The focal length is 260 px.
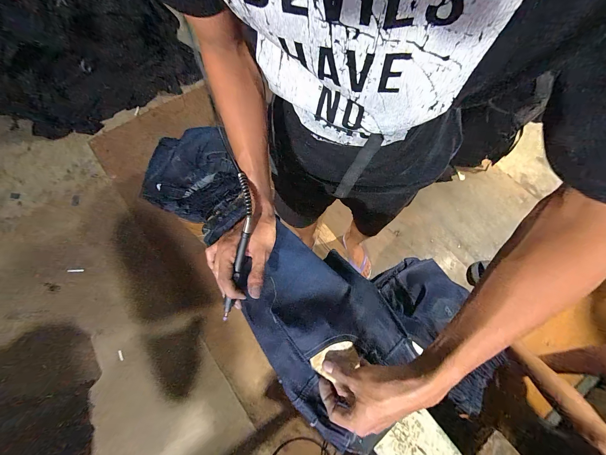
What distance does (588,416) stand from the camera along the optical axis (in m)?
0.867

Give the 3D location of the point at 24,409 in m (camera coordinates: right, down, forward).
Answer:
(-1.089, 0.713, 1.027)

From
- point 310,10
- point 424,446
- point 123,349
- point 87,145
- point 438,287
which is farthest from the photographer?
point 87,145

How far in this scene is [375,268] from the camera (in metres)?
1.436

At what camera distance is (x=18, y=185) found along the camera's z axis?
1536mm

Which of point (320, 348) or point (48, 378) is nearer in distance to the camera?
point (320, 348)

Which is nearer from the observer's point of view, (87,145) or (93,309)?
(93,309)

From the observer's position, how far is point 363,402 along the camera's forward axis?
12.23 inches

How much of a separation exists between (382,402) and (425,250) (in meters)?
1.310

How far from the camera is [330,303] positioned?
427mm

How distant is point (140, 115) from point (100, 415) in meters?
1.750

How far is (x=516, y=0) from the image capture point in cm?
16.6

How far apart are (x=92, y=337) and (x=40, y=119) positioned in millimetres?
1254

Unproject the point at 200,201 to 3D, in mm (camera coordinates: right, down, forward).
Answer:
(-350, -90, 897)

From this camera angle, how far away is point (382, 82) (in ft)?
0.877

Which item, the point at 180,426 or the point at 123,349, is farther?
the point at 123,349

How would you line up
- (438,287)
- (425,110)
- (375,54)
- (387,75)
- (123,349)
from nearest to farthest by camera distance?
1. (375,54)
2. (387,75)
3. (425,110)
4. (438,287)
5. (123,349)

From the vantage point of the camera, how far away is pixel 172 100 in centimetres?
190.1

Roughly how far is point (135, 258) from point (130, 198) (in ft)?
1.124

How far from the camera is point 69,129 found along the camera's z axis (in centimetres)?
166.6

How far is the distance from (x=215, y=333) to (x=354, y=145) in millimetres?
1123

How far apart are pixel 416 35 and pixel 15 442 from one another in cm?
175.2

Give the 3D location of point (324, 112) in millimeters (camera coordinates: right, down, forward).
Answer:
(28, -151, 345)
